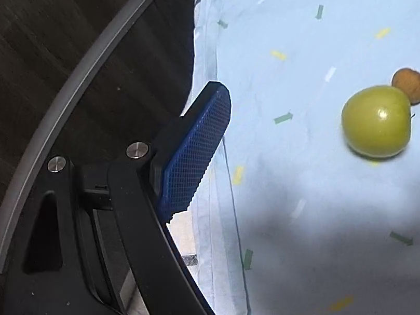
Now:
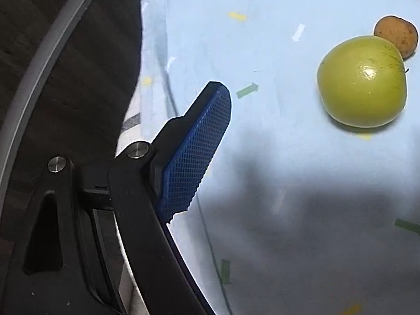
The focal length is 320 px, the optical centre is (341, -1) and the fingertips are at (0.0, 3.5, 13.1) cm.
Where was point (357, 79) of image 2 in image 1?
[373, 117]
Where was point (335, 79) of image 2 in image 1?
[355, 116]
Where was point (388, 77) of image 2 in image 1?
[397, 117]
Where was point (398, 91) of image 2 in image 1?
[404, 129]
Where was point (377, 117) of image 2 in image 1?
[386, 148]
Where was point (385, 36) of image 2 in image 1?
[399, 86]
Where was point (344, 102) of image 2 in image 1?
[360, 135]
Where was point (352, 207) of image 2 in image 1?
[357, 220]
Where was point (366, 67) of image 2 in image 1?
[380, 108]
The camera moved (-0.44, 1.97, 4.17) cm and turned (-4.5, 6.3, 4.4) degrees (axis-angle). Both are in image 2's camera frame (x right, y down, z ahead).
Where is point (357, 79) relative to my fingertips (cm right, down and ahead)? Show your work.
In image 1: (373, 117)
Lens distortion: too large to triangulate
Estimated depth ≈ 14.3 cm
Right of the camera = (x - centre x) * depth / focal length = (357 - 341) * 14.3 / 320 = 0.7 cm
Down from the camera = (y - centre y) * depth / focal length = (79 - (-1)) * 14.3 / 320 = 3.6 cm
From the fingertips = (right, down, depth) - fingertips = (0.7, 3.6, 14.3) - (0.0, 3.5, 13.1) = (0.7, 0.1, 1.2) cm
Is that point where the fingertips would close? maybe
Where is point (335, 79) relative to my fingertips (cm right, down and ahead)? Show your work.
In image 1: (355, 116)
Lens distortion: too large to triangulate
Estimated depth ≈ 14.6 cm
Right of the camera = (x - centre x) * depth / focal length = (335 - 341) * 14.6 / 320 = -0.3 cm
Down from the camera = (y - centre y) * depth / focal length = (79 - (-1)) * 14.6 / 320 = 3.6 cm
From the fingertips = (right, down, depth) - fingertips = (-0.3, 3.6, 14.6) - (0.0, 3.5, 13.1) = (-0.3, 0.1, 1.5) cm
Is that point where the fingertips would close? maybe
